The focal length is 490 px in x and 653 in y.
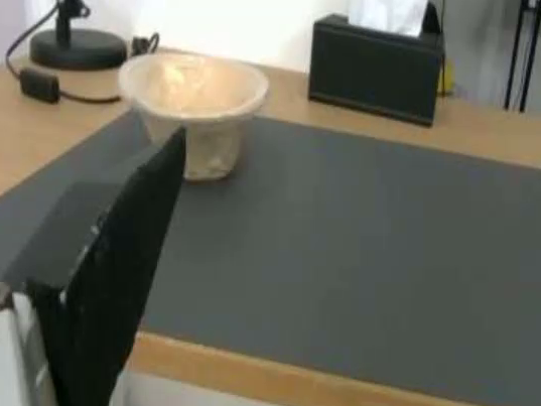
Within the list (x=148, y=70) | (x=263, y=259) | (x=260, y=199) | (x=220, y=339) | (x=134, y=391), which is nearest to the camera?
(x=220, y=339)

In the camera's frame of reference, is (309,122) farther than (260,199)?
Yes

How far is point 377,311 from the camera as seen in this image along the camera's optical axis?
0.367 m

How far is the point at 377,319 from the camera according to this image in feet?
1.185

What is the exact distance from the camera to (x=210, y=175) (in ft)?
1.639

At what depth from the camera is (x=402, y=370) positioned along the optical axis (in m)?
0.323

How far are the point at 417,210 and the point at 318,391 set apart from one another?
0.232 metres

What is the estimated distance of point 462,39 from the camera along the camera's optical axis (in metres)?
2.855

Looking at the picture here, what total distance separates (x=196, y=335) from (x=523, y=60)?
2.899m

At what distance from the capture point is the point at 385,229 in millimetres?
465

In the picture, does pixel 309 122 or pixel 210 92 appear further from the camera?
pixel 309 122

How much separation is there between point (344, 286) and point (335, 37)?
42.3 cm

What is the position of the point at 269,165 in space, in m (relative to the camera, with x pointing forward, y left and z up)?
(0.557, 0.000, 0.032)

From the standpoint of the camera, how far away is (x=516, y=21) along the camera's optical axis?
272.8cm

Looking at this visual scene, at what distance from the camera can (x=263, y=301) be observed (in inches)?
14.60

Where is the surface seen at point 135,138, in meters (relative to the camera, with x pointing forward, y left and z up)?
(0.581, 0.153, 0.057)

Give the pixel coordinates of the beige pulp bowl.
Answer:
(191, 102)

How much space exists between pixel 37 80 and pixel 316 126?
14.35 inches
